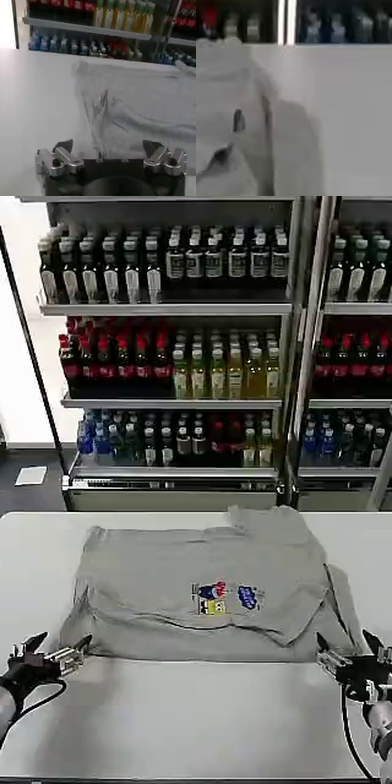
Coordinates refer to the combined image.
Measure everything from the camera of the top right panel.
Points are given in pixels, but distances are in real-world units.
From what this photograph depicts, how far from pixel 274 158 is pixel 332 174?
0.045 meters

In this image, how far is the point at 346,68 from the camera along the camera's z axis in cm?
50.0

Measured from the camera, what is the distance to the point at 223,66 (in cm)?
48.4

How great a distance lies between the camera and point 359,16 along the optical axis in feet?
4.495

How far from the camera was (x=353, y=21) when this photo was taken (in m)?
1.387

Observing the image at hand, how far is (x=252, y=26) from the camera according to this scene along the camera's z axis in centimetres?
133.5

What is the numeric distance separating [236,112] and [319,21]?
105.7cm

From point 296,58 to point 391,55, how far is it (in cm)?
11.8

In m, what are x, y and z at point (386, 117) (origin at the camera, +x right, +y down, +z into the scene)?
(0.083, 0.018, 0.400)

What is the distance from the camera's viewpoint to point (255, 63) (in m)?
0.498

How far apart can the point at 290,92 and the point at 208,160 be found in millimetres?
150

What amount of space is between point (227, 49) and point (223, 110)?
0.161 meters

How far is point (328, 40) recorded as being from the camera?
1.342 metres

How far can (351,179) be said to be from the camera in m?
0.312

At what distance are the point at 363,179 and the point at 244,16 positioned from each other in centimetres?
117.0

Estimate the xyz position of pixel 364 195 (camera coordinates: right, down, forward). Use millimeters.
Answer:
(48, 67, 297)

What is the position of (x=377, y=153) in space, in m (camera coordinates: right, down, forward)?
(0.065, 0.044, 0.346)

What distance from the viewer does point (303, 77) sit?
472mm
